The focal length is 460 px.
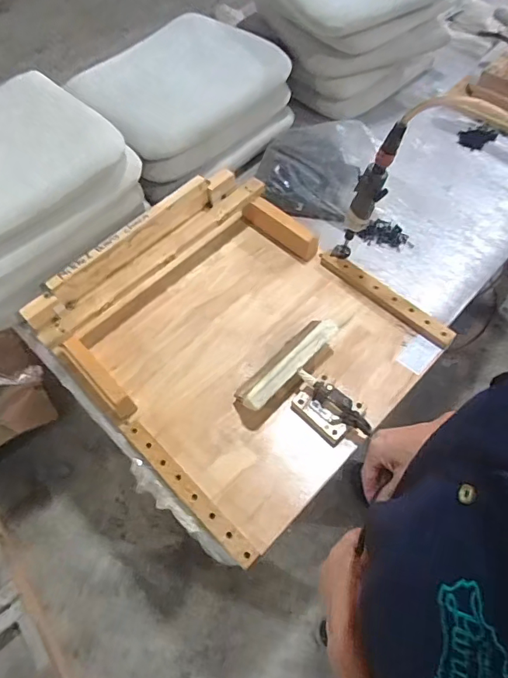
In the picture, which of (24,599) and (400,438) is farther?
(24,599)

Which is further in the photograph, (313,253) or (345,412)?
(313,253)

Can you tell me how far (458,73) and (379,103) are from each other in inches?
9.61

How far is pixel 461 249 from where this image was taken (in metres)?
0.96

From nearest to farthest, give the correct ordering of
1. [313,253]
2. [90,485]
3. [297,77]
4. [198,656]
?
[313,253] < [297,77] < [198,656] < [90,485]

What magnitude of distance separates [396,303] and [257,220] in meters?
0.34

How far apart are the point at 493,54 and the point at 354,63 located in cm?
38.4

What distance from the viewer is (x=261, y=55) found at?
3.444 ft

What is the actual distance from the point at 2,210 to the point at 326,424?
0.66m

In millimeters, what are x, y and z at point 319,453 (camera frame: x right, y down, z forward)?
(111, 194, 771)

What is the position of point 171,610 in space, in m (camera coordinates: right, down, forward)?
(-0.238, 0.782, 1.311)

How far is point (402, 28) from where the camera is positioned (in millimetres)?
1033

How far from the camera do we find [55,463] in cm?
151.3

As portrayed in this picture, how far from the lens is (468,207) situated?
3.341ft

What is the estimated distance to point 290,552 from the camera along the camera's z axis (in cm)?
134.7

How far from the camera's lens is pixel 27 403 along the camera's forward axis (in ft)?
5.04

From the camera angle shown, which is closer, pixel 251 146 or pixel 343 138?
pixel 343 138

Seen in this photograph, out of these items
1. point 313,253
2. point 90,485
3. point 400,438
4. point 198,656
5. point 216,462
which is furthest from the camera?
point 90,485

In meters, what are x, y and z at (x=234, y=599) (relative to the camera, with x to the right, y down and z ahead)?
(-0.057, 0.759, 1.324)

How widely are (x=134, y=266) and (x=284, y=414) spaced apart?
0.42 meters

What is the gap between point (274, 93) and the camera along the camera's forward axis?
3.689ft

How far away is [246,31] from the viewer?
1053mm

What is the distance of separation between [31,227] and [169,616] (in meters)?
1.12
